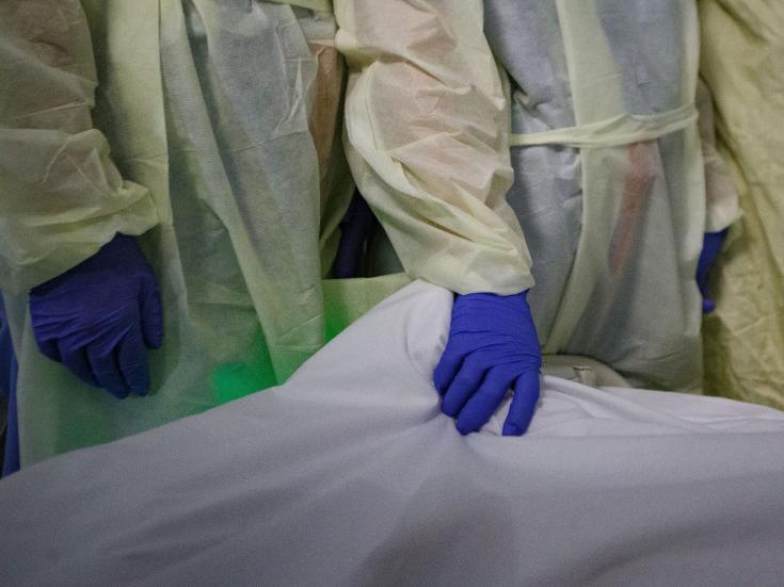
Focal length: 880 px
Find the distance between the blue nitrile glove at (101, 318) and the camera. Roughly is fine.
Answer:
Depth: 94 centimetres.
